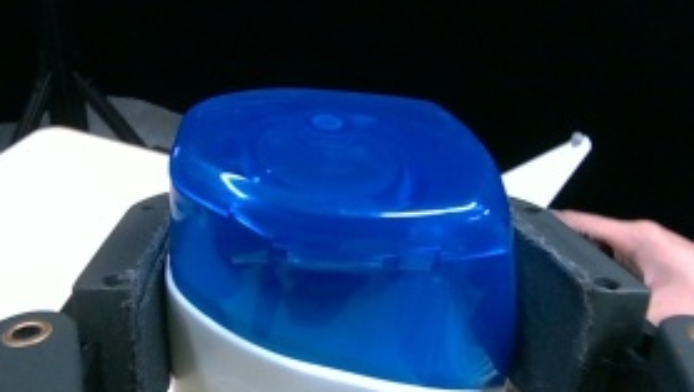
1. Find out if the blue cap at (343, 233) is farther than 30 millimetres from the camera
yes
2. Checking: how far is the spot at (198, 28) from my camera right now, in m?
1.343 metres
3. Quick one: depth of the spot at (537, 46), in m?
1.134 metres
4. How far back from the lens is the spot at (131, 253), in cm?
7.5 centimetres
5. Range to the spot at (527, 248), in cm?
8.7 centimetres
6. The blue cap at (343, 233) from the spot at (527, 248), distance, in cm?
3.4 centimetres
